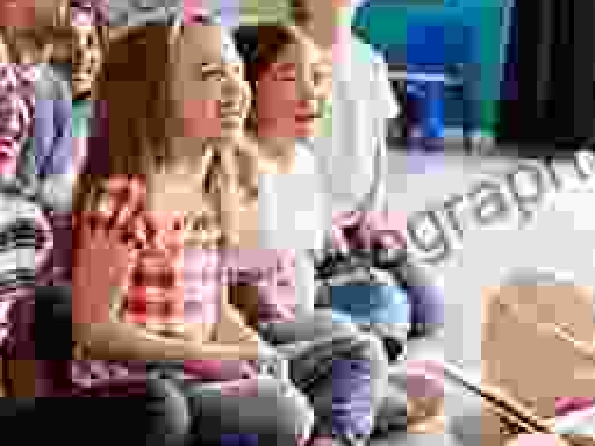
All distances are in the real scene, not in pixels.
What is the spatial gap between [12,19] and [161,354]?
61 centimetres

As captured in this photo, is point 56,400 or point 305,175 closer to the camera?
point 56,400

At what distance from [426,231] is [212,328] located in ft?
5.15

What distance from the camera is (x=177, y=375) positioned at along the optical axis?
126 centimetres

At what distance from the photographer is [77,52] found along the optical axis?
1710 mm

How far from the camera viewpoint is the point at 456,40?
4.64 meters

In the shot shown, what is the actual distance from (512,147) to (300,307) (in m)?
2.95

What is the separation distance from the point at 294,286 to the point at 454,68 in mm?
3156

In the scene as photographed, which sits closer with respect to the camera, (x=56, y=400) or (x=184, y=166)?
(x=56, y=400)

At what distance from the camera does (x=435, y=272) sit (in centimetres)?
248

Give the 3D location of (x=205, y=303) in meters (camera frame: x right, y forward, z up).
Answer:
(-0.11, 1.36, -0.10)

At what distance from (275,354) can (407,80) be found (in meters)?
3.26

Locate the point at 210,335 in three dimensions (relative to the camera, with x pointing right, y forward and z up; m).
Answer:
(-0.11, 1.38, -0.14)

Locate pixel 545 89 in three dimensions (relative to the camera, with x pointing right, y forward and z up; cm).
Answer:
(96, 435, 52)

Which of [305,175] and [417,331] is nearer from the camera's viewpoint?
[305,175]

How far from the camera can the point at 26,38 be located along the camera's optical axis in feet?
5.27

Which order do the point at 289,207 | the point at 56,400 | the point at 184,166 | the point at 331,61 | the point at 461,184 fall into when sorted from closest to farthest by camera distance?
the point at 56,400
the point at 184,166
the point at 289,207
the point at 331,61
the point at 461,184

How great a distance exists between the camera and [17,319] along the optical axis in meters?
1.40

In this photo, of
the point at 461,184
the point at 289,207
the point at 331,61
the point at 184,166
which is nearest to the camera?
the point at 184,166

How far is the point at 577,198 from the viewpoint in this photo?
344 cm

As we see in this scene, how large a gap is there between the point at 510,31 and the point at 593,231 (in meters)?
1.65

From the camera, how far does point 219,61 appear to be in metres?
1.31

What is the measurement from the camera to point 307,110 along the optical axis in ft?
5.24
